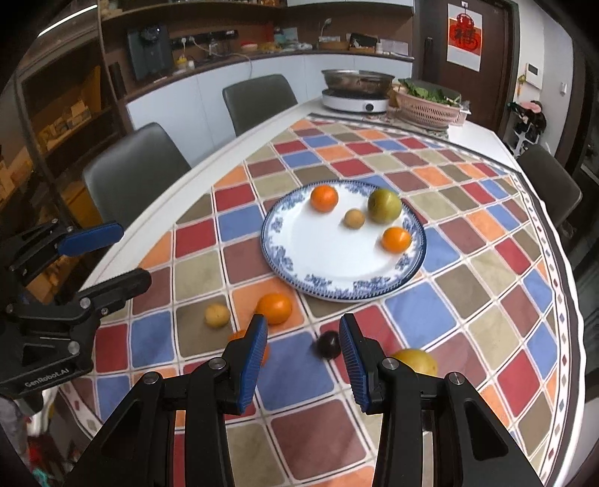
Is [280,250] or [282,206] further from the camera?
[282,206]

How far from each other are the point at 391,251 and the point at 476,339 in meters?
0.153

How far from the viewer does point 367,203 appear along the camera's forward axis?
33.6 cm

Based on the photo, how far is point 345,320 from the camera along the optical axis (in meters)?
0.108

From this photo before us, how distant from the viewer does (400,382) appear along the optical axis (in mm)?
64

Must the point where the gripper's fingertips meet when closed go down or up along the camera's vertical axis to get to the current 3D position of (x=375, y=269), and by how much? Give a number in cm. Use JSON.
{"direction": "up", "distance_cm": 2.3}

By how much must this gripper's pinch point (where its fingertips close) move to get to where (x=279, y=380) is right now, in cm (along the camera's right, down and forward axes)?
(-2.3, 7.8, 6.6)

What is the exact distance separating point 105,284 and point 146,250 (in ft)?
0.862

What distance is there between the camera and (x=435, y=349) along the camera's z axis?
0.198 meters

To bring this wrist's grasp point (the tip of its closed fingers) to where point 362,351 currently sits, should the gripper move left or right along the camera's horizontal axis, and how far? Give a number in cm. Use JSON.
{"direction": "right", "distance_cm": 2.2}

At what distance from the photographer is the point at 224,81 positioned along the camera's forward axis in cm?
91.1

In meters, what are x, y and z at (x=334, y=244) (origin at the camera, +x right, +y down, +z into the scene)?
(0.040, -0.018, 0.293)

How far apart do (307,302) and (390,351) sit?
0.338 ft

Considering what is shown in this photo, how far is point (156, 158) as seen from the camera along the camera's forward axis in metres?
0.660

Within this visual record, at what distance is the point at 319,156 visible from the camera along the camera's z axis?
1.500 ft

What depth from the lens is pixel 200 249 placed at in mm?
309

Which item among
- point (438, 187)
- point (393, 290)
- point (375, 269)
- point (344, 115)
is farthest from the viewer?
point (344, 115)

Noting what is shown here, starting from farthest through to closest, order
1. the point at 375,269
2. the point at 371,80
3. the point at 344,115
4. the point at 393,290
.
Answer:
1. the point at 344,115
2. the point at 371,80
3. the point at 375,269
4. the point at 393,290

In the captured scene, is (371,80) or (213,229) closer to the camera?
(213,229)

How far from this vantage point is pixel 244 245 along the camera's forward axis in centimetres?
30.6

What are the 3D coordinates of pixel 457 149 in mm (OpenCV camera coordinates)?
(443, -311, 499)

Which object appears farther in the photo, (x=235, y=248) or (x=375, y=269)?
(x=235, y=248)

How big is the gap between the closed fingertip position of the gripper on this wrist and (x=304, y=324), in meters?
0.107

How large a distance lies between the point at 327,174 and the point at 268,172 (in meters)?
0.113

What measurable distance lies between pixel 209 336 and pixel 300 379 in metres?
0.108

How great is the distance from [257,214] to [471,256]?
0.328 m

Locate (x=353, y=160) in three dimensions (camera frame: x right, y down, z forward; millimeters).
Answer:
(104, -203, 440)
